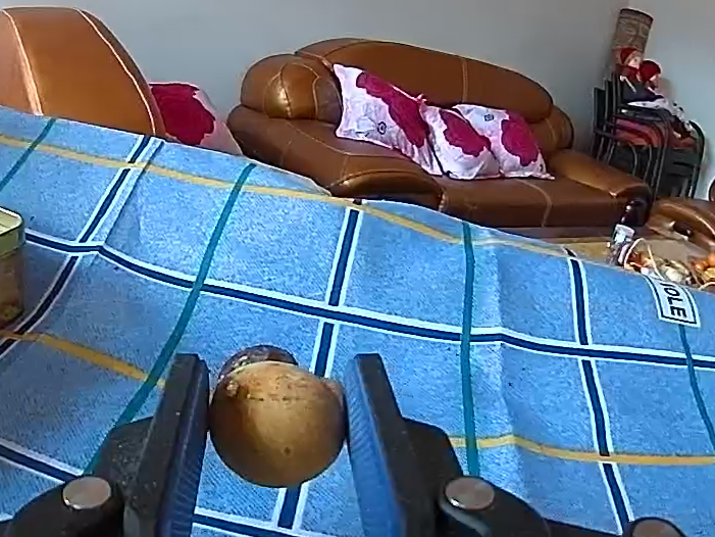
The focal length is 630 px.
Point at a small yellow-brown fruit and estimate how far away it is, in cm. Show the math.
Position in the image: (276, 427)
Endpoints: (216, 385), (335, 459)
Size in pixels = √((335 − 216)² + (459 − 385)²) = 140 px
Real size ≈ 2.7 cm
Distance = focal length × real size ÷ size in pixels = 630 × 2.7 ÷ 140 = 12.2 cm
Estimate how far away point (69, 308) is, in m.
0.33
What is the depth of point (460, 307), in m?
0.35
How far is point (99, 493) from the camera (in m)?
0.07
